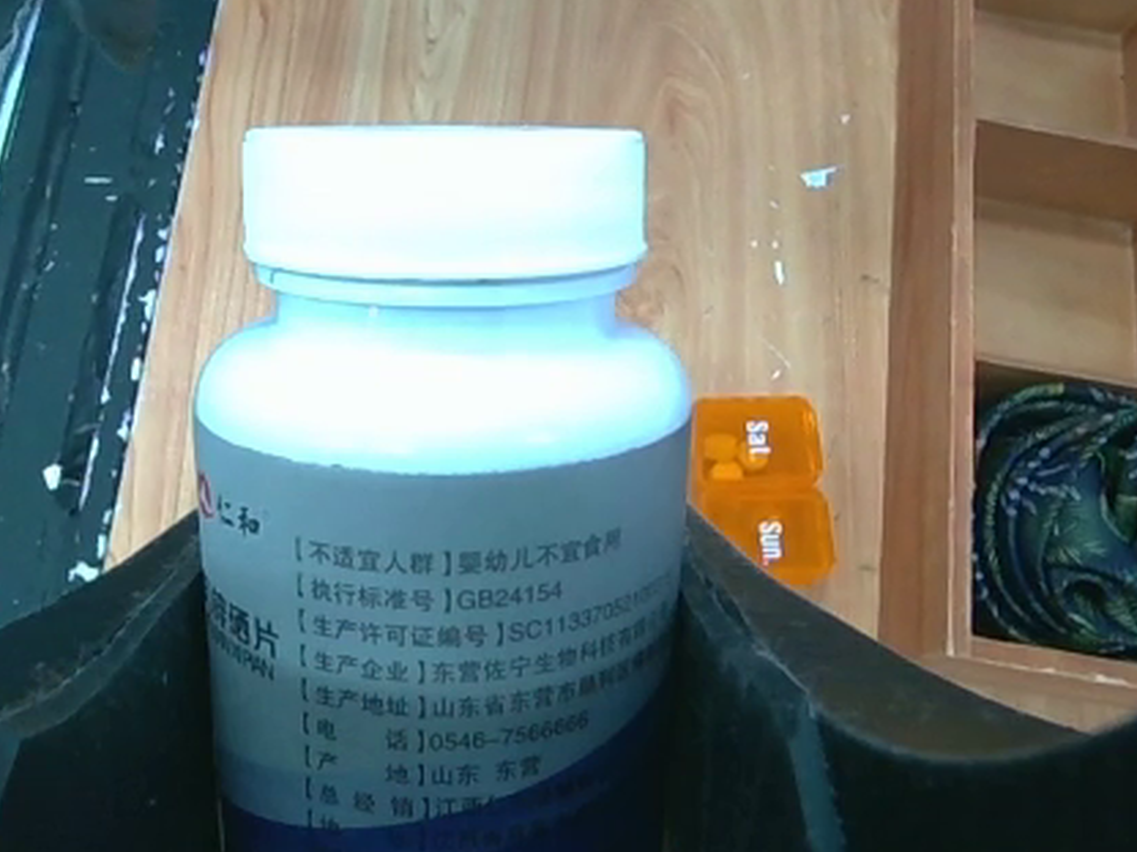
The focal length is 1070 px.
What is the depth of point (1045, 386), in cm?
31.3
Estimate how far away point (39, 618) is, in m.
0.10
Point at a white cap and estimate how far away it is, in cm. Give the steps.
Location: (345, 203)
Edges: (244, 203), (643, 203)
Span in the image = 643 − 244 = 399 px
Physical span ≈ 3.6 cm
Depth = focal length × physical span / span in the image = 1070 × 3.6 / 399 = 9.7 cm
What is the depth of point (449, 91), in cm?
38.7
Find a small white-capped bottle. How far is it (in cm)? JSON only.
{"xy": [441, 449], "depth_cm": 8.6}
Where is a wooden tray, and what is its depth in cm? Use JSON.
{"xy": [1116, 83], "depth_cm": 40.3}
